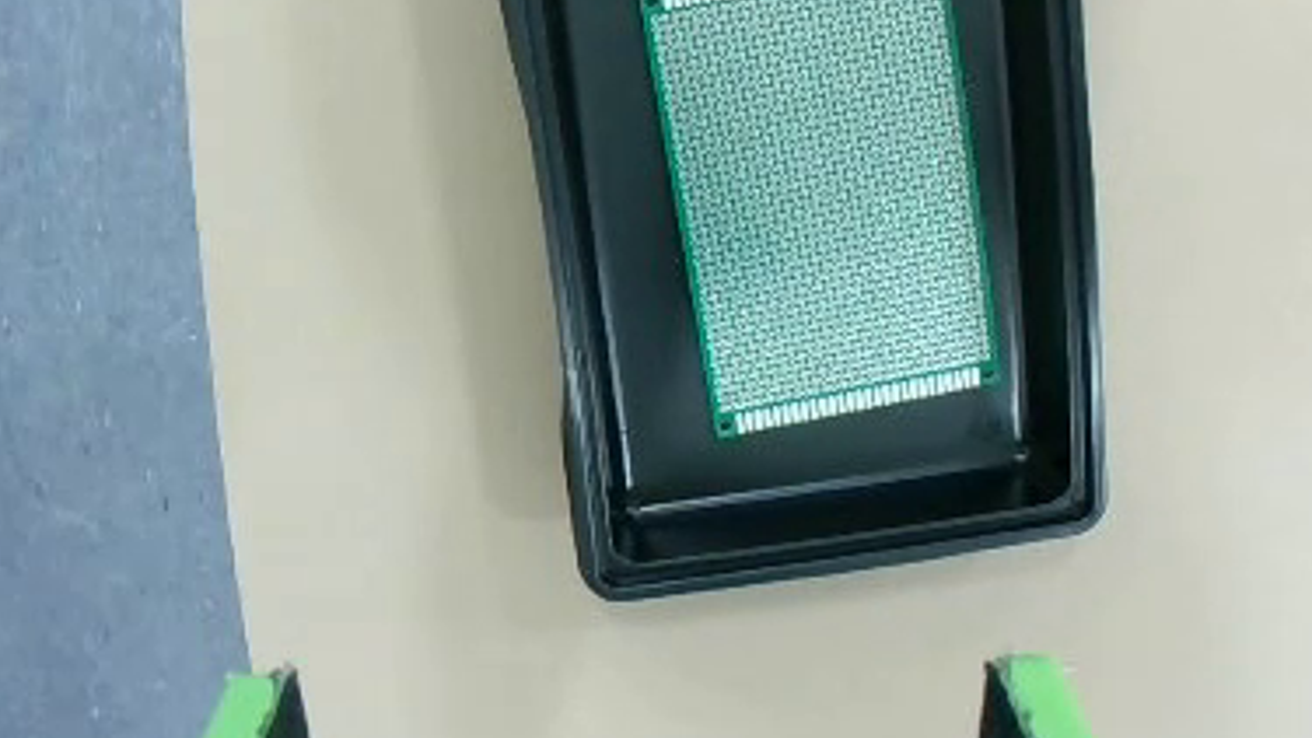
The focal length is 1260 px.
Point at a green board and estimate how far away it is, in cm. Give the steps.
Location: (802, 78)
Edges: (680, 214), (973, 164)
Span in the image = √((973 − 680)² + (214 − 164)²) = 297 px
True span ≈ 7.9 cm
Distance from the camera = focal length × true span ÷ span in the image = 1260 × 7.9 ÷ 297 = 33.5 cm
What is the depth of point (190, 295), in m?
1.202
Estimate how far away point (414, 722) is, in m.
0.355
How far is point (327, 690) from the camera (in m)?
0.352
